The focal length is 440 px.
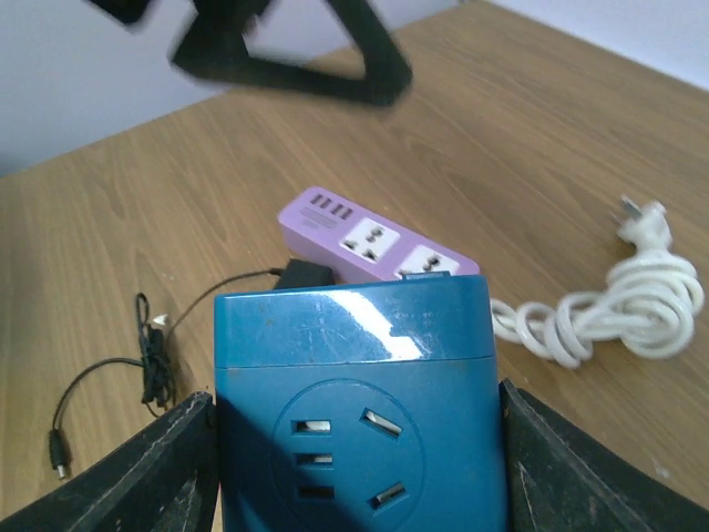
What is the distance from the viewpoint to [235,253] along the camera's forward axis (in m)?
0.365

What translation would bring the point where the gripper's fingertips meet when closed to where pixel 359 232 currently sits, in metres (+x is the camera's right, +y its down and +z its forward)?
(0.002, -0.059, 0.228)

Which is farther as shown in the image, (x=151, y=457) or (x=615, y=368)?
(x=615, y=368)

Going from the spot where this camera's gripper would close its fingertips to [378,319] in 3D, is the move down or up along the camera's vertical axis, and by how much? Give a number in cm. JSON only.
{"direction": "up", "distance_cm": 2.3}

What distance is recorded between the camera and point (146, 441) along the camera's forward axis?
2.77 inches

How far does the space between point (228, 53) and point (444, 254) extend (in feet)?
0.666

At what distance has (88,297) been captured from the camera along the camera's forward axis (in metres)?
0.350

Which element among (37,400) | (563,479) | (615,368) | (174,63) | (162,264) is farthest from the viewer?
(162,264)

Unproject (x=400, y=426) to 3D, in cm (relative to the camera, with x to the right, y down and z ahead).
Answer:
(0.8, 3.0, 8.1)

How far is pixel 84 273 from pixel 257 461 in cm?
35.5

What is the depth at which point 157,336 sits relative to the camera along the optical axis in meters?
0.305

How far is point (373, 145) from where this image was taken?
43.9cm

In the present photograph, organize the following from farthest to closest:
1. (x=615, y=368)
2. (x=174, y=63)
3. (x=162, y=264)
(x=162, y=264), (x=615, y=368), (x=174, y=63)

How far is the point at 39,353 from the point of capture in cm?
32.0

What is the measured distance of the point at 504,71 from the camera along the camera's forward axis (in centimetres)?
50.6

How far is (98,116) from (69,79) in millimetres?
49

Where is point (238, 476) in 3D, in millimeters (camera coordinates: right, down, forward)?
(-23, 41, 85)

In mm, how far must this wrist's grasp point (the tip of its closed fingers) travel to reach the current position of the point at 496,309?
212

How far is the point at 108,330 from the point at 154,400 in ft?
0.264

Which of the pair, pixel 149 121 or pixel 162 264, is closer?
pixel 162 264

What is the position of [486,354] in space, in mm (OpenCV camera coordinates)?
(25, 16, 82)

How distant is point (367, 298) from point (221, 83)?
9.6 cm

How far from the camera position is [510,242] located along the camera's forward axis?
13.53 inches

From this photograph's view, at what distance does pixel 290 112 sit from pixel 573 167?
30.4 cm

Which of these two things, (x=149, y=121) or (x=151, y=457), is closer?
(x=151, y=457)

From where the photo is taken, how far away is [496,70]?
51.0 centimetres

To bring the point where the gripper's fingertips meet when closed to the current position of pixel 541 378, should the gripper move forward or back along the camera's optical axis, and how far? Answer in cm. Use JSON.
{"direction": "forward", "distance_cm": 17.7}
